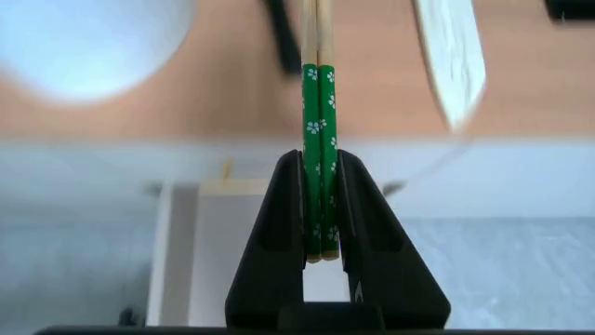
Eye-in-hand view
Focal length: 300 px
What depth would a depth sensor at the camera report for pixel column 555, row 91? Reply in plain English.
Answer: It's about 0.257 m away.
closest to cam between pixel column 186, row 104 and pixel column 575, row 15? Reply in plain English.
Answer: Pixel column 186, row 104 sits closer.
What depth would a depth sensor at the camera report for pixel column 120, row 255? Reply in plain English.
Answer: Approximately 0.921 m.
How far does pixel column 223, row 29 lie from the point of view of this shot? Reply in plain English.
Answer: That's 0.252 m.
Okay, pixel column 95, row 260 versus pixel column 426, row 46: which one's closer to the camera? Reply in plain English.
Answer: That's pixel column 426, row 46.
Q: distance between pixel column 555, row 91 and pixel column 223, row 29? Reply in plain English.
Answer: That's roughly 0.285 m.
